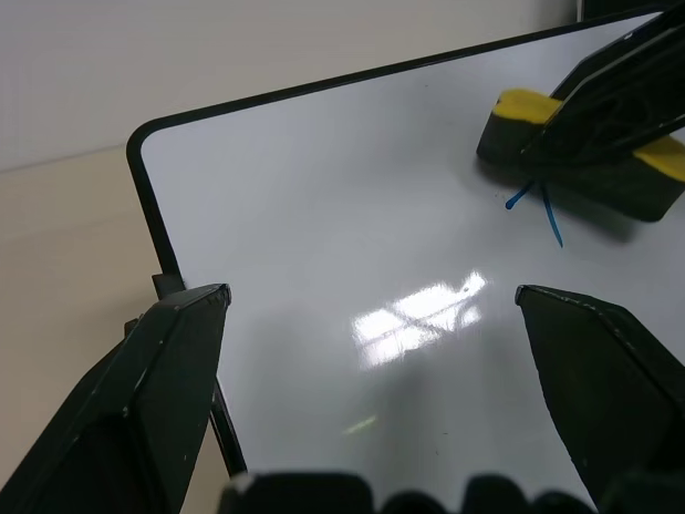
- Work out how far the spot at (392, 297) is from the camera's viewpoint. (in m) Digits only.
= 0.139
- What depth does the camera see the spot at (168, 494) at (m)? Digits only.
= 0.068
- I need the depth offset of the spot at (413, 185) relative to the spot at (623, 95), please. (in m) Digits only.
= 0.035
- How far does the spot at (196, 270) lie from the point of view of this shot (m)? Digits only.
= 0.131
